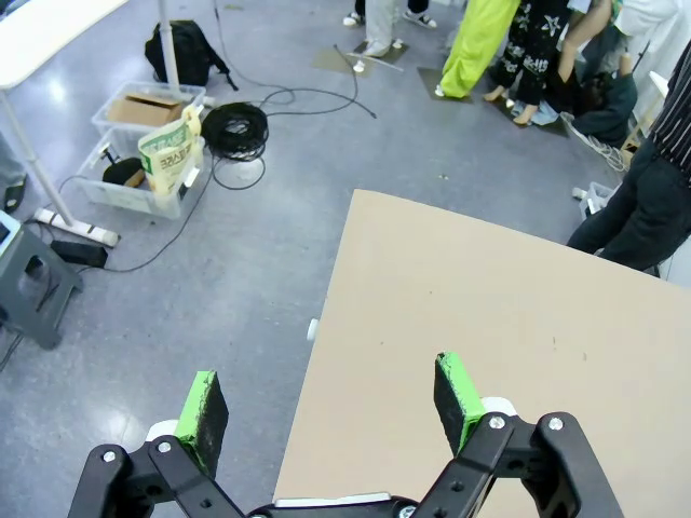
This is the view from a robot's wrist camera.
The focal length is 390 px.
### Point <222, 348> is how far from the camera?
Roughly 139.7 cm.

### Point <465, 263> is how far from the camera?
Roughly 52.7 cm.

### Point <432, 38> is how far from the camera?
Roughly 268.8 cm.

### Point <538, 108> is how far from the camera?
Roughly 236.4 cm.

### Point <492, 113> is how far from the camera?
Roughly 227.9 cm.

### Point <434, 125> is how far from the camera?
Roughly 213.3 cm.

